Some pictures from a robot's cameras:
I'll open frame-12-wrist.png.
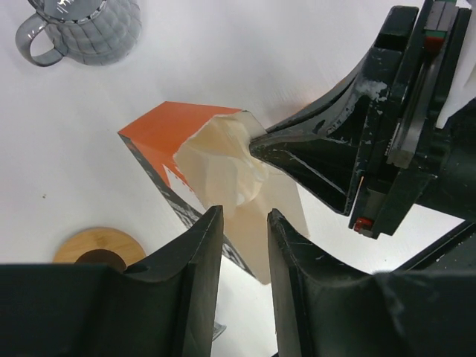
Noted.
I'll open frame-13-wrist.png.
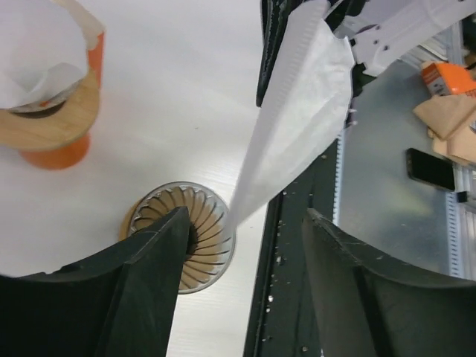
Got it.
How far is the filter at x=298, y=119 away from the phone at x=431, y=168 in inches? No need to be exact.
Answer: 29
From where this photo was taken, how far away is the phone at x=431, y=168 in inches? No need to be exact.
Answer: 28
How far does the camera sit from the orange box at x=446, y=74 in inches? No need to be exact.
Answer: 30
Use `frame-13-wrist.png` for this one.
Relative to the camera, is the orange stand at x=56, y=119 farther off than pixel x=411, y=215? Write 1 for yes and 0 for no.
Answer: 0
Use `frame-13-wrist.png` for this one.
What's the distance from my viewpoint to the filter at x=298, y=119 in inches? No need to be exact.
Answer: 5
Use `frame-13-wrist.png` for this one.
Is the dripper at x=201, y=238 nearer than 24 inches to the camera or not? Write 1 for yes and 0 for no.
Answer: 1
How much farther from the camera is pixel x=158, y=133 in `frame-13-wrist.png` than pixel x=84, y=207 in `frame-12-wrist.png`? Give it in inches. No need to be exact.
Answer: 4
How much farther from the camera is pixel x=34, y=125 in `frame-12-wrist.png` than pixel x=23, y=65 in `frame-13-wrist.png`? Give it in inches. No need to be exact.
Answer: 4
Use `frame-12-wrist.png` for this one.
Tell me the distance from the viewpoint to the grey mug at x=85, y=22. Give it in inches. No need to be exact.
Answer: 11
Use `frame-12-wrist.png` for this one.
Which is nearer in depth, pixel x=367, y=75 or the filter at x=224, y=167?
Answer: pixel x=367, y=75
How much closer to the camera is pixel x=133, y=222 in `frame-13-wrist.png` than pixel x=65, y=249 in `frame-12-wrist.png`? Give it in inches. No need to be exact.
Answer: 4
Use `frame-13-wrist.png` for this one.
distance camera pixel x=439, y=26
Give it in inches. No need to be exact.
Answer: 16
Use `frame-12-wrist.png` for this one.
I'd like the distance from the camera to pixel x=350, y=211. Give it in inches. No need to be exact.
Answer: 7
